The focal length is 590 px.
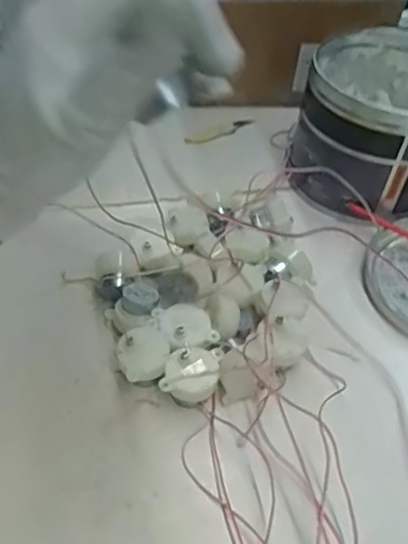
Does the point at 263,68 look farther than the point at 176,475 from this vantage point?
Yes

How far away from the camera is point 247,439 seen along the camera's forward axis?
0.34 metres

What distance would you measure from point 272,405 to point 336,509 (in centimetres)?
6.4

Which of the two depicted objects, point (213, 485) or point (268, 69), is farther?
point (268, 69)

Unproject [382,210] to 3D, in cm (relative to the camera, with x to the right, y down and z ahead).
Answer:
(14.0, -4.8, 48.5)

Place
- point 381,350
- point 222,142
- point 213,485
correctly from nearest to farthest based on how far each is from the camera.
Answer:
point 213,485
point 381,350
point 222,142

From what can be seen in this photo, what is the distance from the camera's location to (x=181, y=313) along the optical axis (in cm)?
37.6

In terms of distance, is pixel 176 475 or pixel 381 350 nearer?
pixel 176 475

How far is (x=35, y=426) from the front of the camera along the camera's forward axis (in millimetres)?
338

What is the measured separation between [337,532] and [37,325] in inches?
8.87

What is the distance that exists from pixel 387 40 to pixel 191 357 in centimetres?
31.7

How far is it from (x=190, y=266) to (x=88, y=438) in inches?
4.93

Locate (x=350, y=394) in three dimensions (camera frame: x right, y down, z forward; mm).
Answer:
(87, 75, 363)

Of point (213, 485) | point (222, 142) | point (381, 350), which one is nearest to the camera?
point (213, 485)

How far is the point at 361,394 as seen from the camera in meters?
0.37

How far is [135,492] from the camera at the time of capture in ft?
1.04

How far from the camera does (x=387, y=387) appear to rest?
37.8 cm

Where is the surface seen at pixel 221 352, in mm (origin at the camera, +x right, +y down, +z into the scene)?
(10, 50, 360)

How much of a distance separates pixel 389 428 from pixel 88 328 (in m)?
0.20

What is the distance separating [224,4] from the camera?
514 mm

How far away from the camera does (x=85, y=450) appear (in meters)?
0.33

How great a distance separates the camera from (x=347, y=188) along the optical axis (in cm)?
46.7

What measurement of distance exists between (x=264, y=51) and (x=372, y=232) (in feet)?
0.68
